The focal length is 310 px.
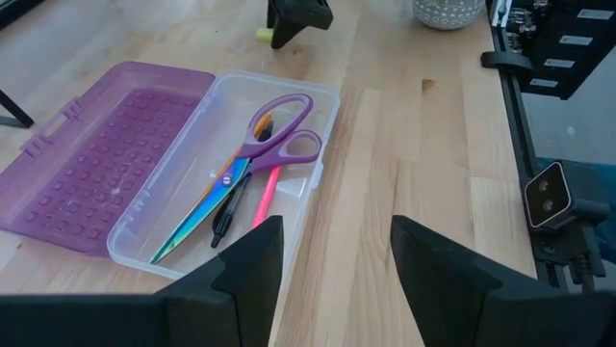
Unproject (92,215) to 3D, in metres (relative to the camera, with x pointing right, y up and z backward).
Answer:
(-0.195, -0.035, -0.277)

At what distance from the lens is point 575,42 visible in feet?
1.710

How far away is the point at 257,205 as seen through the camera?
0.278m

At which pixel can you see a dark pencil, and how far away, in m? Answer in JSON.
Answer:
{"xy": [223, 212], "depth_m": 0.264}

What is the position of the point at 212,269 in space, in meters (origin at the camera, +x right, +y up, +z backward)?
(-0.021, -0.020, -0.068)

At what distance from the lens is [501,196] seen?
0.278m

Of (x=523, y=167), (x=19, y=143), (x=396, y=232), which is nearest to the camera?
(x=396, y=232)

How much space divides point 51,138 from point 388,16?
1.463ft

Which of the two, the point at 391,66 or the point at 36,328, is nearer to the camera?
the point at 36,328

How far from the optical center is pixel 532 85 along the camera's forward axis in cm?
59.6

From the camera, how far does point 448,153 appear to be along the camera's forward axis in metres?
0.308

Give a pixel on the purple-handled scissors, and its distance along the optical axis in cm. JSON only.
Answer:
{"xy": [252, 165], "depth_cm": 28.3}

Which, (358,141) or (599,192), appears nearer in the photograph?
(599,192)

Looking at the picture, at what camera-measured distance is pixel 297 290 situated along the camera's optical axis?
0.237m

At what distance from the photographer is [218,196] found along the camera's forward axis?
0.266 meters

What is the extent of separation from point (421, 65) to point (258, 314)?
0.391 m

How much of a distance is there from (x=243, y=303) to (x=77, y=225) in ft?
0.924

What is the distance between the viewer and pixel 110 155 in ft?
1.037

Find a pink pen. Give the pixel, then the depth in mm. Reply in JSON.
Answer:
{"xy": [267, 195], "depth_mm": 279}

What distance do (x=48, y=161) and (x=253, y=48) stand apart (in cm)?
26.7
